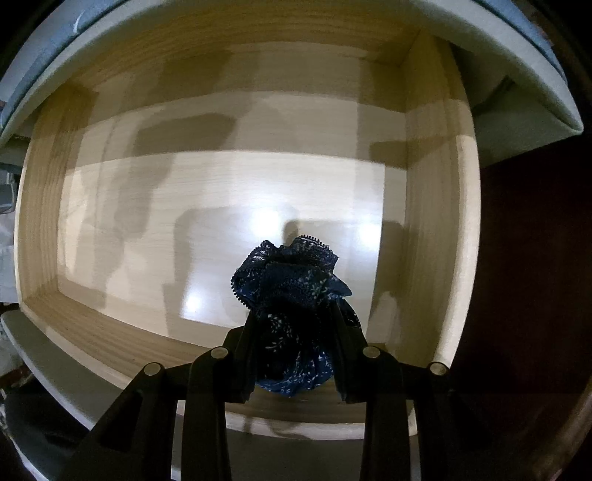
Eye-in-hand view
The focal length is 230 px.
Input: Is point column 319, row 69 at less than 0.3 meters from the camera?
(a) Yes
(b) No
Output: (a)
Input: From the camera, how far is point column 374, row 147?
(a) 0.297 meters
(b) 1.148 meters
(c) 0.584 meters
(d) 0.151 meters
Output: (d)
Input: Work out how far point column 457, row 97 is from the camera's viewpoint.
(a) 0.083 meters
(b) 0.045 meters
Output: (a)
